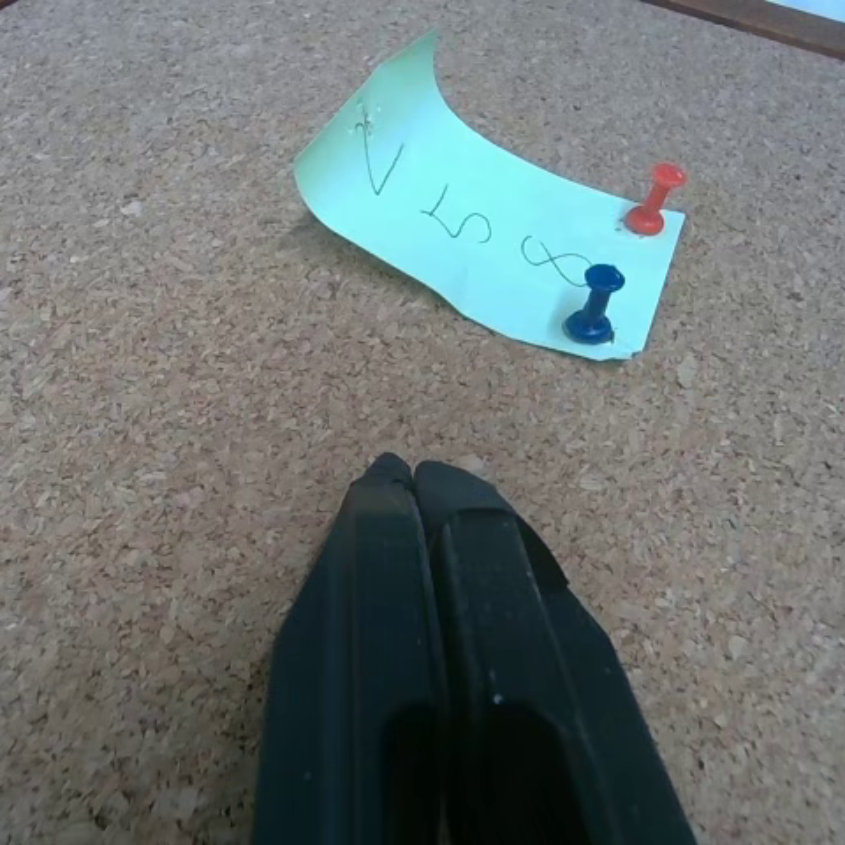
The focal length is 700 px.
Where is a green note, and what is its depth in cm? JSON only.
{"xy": [499, 233], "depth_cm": 14.5}
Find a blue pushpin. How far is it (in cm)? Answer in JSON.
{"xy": [588, 326], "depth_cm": 12.7}
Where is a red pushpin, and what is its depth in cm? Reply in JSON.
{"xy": [643, 219], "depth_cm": 14.7}
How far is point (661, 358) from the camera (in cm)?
12.9
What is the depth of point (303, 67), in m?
0.177
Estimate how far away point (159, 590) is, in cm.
9.6
